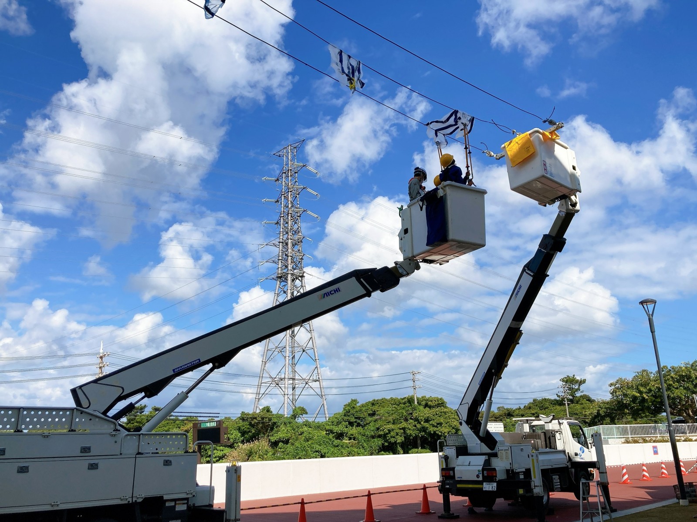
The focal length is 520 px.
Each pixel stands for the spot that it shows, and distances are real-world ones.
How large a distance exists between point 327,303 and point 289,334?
2978 centimetres

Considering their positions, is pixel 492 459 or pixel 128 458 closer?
pixel 128 458

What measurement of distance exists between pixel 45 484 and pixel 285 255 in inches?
1359

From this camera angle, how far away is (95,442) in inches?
265

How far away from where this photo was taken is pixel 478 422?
41.5 ft

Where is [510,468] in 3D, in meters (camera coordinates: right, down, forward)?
(3.50, 4.49, 11.30)

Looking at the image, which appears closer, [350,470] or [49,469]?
[49,469]

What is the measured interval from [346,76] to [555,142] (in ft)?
14.4

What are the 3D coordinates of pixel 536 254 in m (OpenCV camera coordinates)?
(4.43, -0.16, 12.31)

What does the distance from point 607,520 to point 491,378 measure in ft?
12.2

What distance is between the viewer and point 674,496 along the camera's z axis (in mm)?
15547

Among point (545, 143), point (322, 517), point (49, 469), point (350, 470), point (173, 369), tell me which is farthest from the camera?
point (350, 470)

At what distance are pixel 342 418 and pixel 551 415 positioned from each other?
2223 cm

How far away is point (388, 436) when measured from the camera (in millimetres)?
33344

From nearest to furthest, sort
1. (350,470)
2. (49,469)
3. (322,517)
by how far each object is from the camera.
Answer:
(49,469), (322,517), (350,470)

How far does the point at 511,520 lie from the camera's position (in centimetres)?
1171

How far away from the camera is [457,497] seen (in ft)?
58.3

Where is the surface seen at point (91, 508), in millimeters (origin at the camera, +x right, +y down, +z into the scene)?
(-3288, 3171, 6680)

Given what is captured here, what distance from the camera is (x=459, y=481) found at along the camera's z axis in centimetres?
1202

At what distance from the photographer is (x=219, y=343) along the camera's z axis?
26.8 feet

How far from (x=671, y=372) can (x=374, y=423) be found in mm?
26447

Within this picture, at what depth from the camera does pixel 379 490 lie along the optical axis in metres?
20.4
